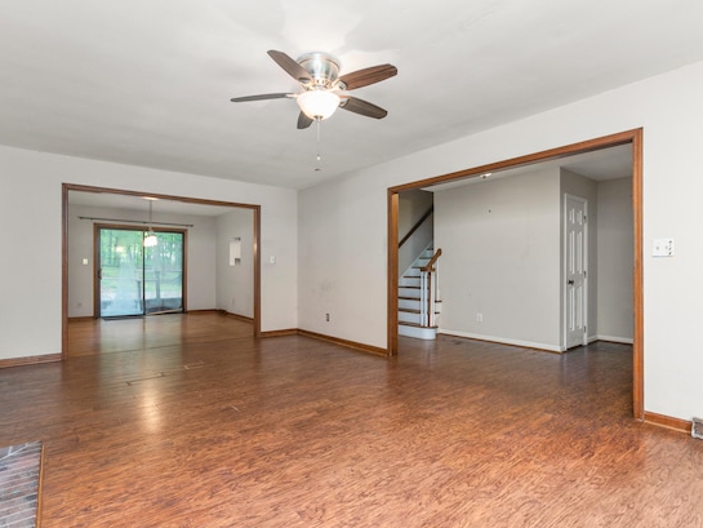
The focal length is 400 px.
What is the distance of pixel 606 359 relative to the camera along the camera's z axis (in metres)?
4.92

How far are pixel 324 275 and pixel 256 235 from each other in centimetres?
128

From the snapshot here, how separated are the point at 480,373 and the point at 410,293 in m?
2.76

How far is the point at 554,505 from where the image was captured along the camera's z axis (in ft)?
6.17

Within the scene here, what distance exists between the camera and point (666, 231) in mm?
2791

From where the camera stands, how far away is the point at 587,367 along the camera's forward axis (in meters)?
4.51

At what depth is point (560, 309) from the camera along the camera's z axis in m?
5.28

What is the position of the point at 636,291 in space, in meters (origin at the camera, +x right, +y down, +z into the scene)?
(2.06, 0.20, 2.96)

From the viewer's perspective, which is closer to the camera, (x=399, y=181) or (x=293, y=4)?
(x=293, y=4)

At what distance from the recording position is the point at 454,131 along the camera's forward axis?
388cm

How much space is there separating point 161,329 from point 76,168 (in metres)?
3.24

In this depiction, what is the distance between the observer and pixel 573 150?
3.25 metres

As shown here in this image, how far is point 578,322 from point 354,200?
3.55m

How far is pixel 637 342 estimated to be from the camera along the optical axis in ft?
9.64

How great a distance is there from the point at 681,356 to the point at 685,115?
5.25 ft

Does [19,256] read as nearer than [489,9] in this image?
No

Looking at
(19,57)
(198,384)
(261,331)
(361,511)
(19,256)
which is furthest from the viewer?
(261,331)

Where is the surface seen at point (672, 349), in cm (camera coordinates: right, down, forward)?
(217, 58, 278)

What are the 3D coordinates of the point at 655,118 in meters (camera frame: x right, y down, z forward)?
(2.10, -1.01, 2.84)

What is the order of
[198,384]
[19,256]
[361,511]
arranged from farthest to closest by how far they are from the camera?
1. [19,256]
2. [198,384]
3. [361,511]

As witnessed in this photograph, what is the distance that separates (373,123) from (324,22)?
62.1 inches

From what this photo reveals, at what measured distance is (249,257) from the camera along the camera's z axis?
837cm

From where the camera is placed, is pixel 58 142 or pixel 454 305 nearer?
pixel 58 142
